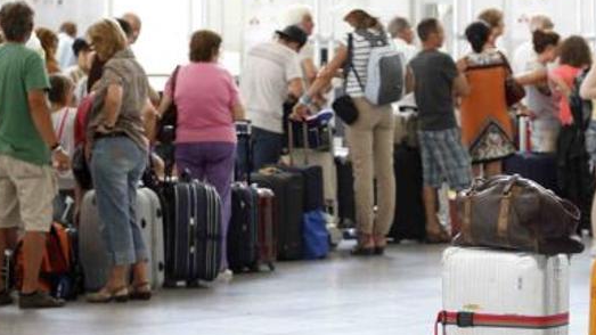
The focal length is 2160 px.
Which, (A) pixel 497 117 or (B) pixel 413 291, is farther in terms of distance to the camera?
(A) pixel 497 117

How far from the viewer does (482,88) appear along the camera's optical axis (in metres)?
16.2

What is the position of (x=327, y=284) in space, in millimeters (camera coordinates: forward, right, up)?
(13798, 189, -745)

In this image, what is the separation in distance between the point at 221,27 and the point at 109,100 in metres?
15.0

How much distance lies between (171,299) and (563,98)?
4950 millimetres

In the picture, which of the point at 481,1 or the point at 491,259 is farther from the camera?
the point at 481,1

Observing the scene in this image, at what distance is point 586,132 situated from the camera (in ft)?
52.5

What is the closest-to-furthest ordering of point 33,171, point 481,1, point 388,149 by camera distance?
point 33,171 < point 388,149 < point 481,1

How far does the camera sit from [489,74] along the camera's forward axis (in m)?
16.2

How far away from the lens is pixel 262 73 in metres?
15.5

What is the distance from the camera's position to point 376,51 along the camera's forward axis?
50.5 ft

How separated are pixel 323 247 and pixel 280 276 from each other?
1262 millimetres

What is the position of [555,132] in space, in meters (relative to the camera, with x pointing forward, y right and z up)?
(17.32, 2.07, 0.28)

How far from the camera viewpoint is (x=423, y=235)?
16.8 m

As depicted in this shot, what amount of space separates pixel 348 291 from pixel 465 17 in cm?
1238

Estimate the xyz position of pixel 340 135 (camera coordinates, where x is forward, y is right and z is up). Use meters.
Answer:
(20.24, 0.39, 0.30)

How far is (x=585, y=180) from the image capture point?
665 inches

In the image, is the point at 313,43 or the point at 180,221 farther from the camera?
the point at 313,43

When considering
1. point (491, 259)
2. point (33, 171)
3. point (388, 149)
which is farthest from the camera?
point (388, 149)

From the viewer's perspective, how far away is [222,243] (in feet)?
45.2

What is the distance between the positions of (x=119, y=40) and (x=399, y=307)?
2.24m

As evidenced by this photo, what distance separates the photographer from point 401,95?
15.5m

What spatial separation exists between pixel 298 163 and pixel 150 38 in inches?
446
